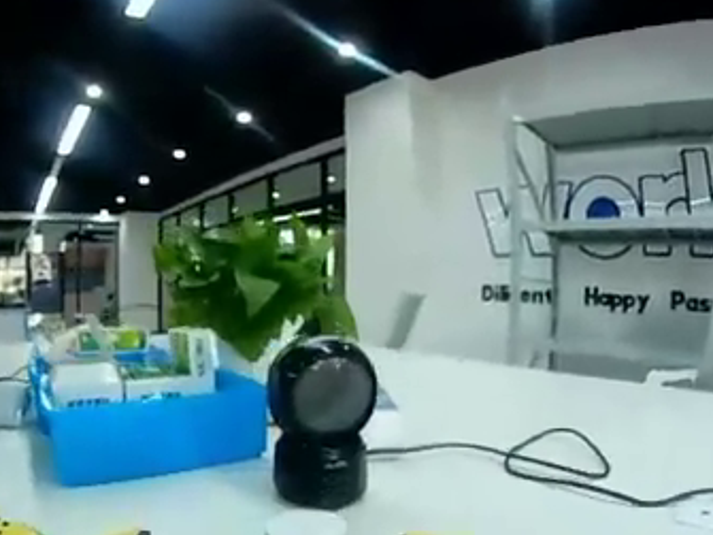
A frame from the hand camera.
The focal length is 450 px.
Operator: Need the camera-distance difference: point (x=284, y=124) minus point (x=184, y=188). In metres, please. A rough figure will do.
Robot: Roughly -1.5 m.
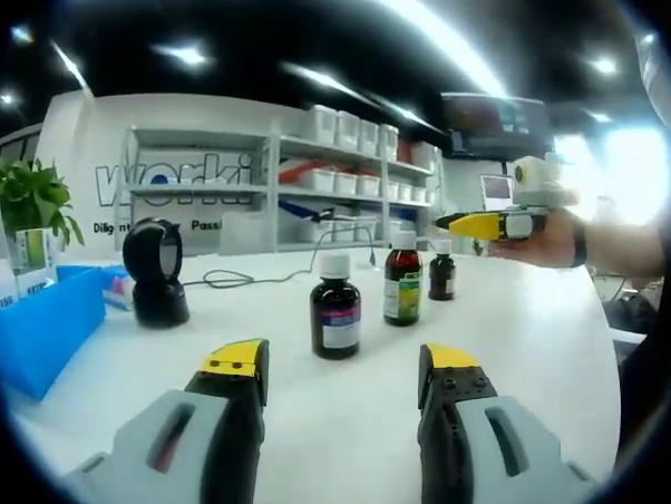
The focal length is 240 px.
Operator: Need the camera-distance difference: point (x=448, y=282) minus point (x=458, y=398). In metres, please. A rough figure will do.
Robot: Roughly 0.3 m.
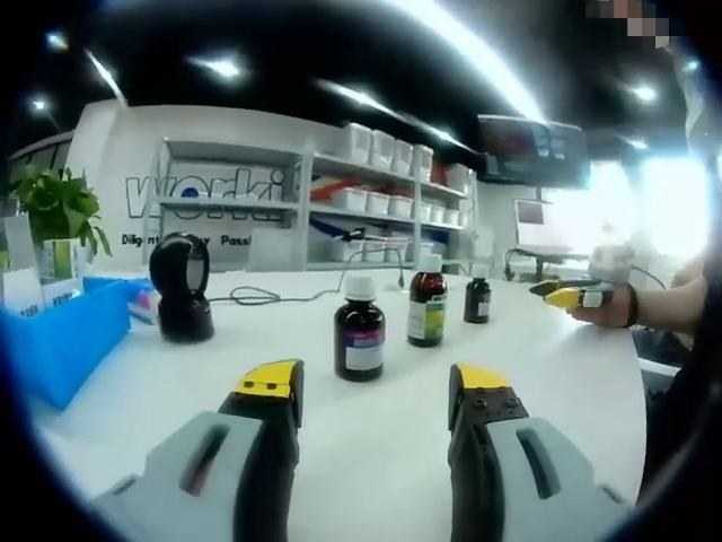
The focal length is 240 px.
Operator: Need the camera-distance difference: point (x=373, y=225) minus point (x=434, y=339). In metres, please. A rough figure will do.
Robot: Roughly 2.7 m.
